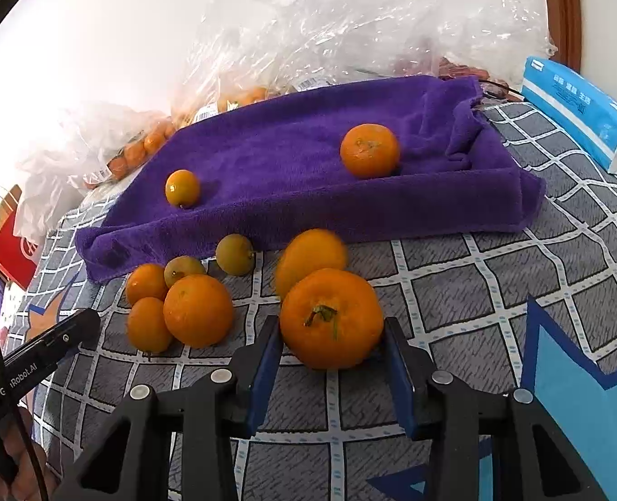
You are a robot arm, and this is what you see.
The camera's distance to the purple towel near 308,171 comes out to 8.7 inches.
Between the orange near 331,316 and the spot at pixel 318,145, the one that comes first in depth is the orange near 331,316.
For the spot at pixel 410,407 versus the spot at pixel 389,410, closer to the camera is the spot at pixel 410,407.
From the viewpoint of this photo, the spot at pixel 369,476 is 3.1 inches away.
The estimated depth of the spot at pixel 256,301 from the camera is 6.1 inches.
